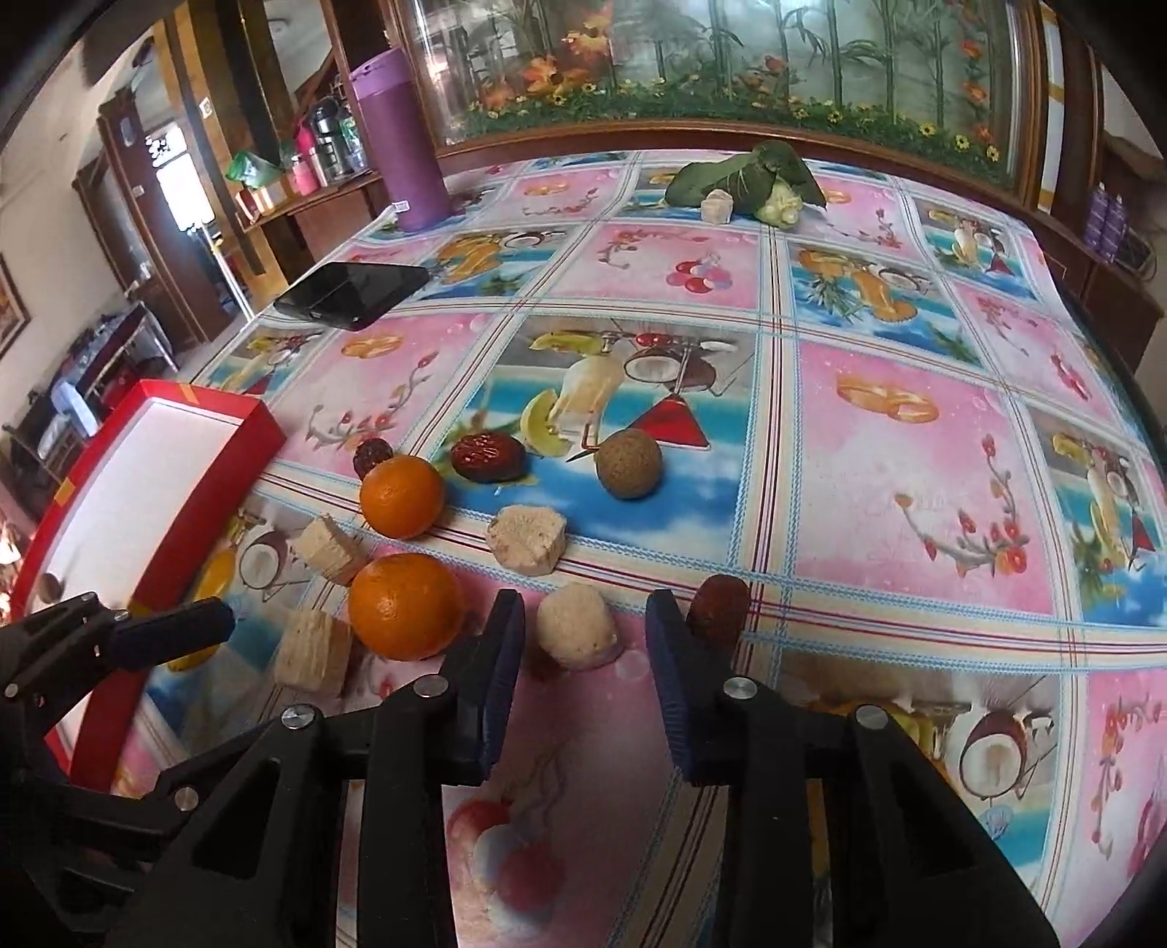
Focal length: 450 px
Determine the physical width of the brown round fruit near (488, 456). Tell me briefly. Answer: Just about 19 mm.
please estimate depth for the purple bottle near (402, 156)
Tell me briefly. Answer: Approximately 341 mm.
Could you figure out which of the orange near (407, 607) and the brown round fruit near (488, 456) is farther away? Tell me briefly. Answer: Farther: the brown round fruit
